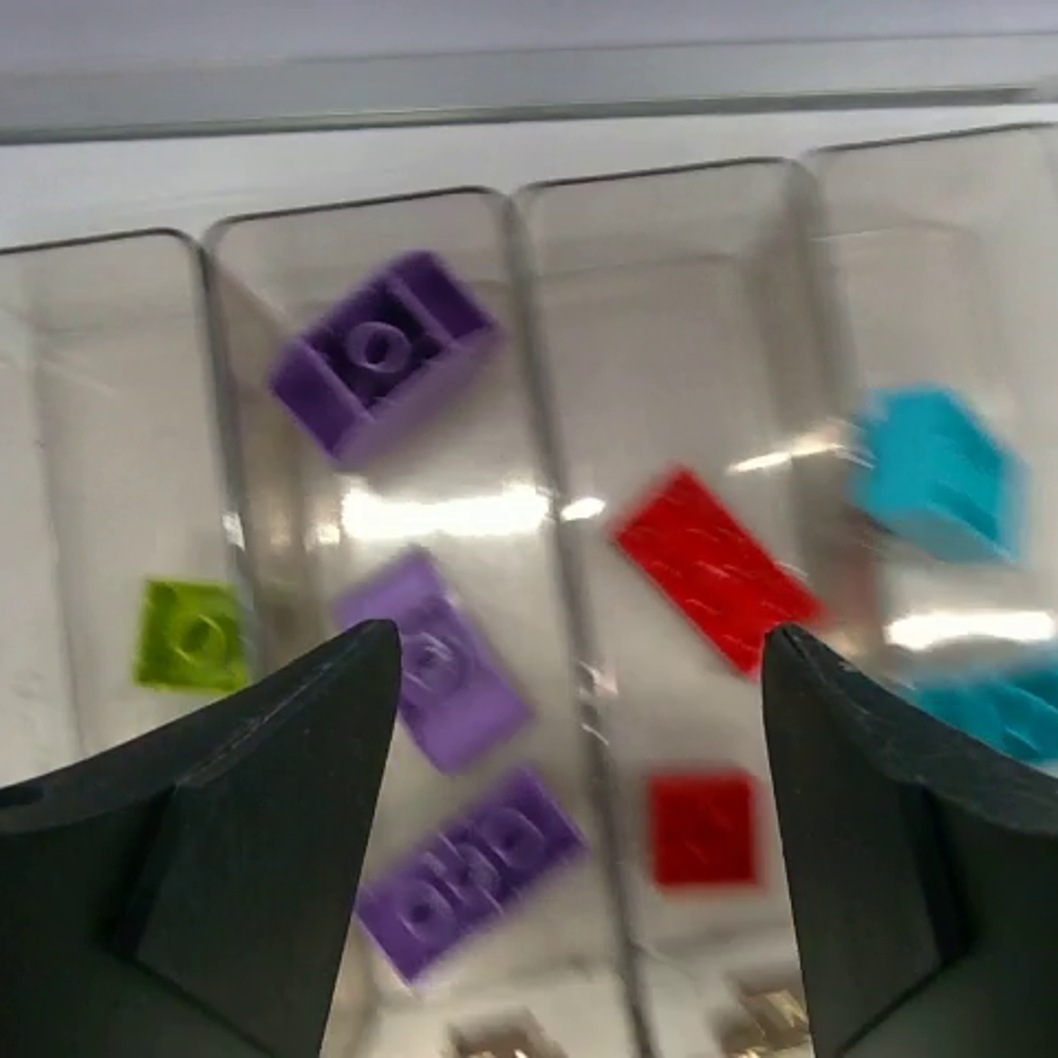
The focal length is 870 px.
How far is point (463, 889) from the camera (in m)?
0.24
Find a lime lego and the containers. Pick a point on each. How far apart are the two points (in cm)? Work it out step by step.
Lime lego: at (192, 635), depth: about 24.1 cm
Containers: at (40, 441), depth: about 26.5 cm
Offset across the image: about 8.3 cm
Depth offset = 26.5 - 24.1 = 2.4 cm
Distance = sqrt(offset across the image^2 + depth offset^2) = sqrt(8.3^2 + 2.4^2) = 8.6 cm
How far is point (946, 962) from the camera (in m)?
0.07
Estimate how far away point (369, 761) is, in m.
0.13
